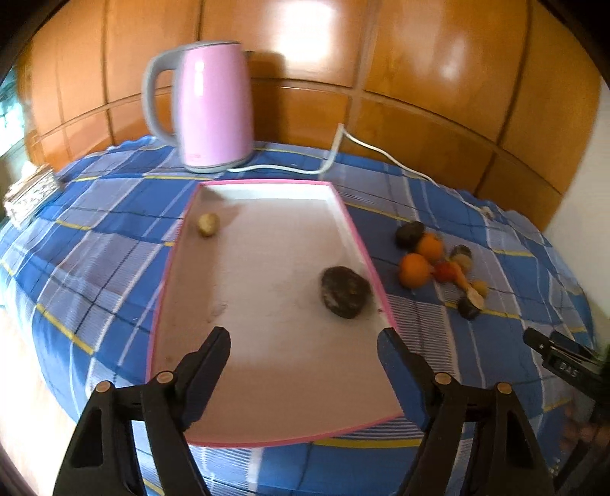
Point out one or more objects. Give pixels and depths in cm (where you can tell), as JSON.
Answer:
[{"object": "pink kettle", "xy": [214, 111], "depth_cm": 29.3}, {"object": "dark fruit", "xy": [345, 292], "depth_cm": 19.3}, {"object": "small tan fruit", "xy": [208, 224], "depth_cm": 24.2}, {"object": "silvery box", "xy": [31, 193]}, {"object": "pink-rimmed white tray", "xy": [267, 366], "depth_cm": 16.8}]

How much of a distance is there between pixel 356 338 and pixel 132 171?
534 millimetres

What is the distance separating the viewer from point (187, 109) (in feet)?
0.92

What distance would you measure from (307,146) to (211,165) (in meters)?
0.25

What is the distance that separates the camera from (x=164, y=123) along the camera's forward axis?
1.549 feet

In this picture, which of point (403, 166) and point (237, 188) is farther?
point (403, 166)

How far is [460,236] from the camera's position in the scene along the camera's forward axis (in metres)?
0.34

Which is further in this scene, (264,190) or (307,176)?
(307,176)

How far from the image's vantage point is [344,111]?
1.411 feet

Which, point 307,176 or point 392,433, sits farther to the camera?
point 307,176

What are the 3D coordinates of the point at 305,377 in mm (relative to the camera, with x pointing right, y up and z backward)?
(2, -85, -165)

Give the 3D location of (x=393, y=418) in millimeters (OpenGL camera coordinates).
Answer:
(61, -103, -125)

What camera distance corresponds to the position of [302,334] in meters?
0.19

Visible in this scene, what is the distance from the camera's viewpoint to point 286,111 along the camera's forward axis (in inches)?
17.56

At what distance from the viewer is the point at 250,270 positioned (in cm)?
23.0

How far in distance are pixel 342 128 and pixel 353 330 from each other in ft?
1.15

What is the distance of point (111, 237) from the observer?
0.25 metres

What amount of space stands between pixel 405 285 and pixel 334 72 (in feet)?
1.47
